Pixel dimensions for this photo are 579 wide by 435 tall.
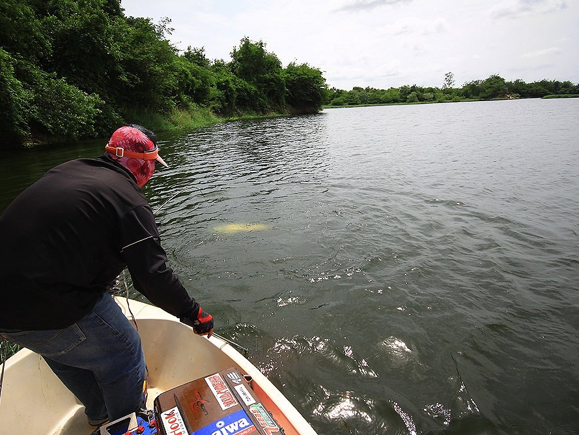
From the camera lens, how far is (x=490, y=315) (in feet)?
15.5

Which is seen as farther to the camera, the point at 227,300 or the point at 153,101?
the point at 153,101

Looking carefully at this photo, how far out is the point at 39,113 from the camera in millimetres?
14871

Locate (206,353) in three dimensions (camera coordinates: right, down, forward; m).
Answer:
(-0.82, 1.33, 3.21)

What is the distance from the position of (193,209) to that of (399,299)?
6.43m

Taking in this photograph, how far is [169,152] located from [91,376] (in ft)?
55.3

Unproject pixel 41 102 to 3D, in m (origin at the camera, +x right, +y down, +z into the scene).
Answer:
(-11.46, -5.30, 15.07)

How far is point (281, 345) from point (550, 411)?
2962 mm

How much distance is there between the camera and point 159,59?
2778cm

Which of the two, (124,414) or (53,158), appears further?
(53,158)

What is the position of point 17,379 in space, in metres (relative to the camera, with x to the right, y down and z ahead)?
(-2.27, 1.35, 2.72)

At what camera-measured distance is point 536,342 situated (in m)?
4.25

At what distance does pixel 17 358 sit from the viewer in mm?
2796

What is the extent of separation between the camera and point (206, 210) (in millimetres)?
9284

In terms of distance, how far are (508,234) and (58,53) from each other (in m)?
25.9

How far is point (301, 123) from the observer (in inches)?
1525

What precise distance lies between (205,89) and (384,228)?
35.6 metres

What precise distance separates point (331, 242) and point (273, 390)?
15.6 feet

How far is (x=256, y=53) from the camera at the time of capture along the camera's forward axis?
53.6m

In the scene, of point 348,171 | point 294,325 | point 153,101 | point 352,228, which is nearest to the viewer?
point 294,325

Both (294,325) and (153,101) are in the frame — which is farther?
(153,101)

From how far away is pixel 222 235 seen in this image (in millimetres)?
7662

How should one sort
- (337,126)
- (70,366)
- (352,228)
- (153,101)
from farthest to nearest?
1. (337,126)
2. (153,101)
3. (352,228)
4. (70,366)
